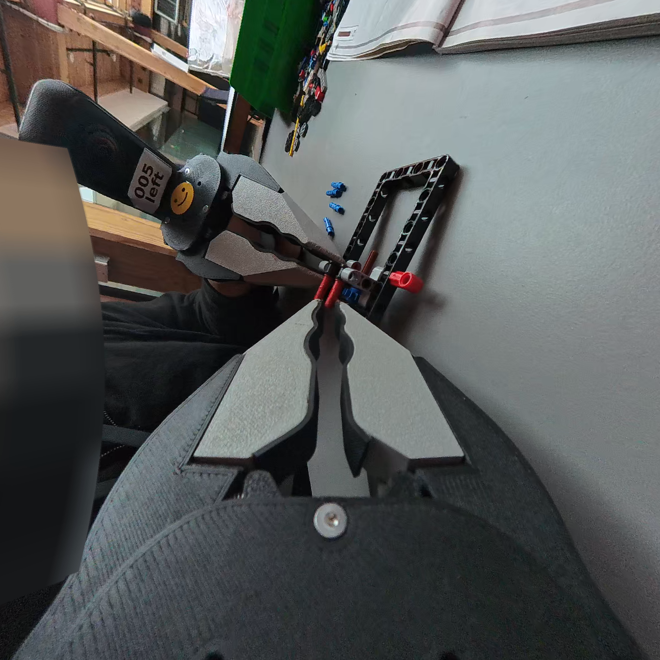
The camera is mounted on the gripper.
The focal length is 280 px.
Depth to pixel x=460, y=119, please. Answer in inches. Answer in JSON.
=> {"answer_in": 5.3}
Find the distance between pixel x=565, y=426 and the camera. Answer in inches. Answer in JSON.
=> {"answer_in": 3.1}
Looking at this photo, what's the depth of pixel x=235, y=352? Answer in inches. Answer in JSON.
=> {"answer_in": 13.8}
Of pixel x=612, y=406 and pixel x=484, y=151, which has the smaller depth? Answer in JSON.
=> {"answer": "pixel x=612, y=406"}
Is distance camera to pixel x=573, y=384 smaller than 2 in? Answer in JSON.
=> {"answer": false}
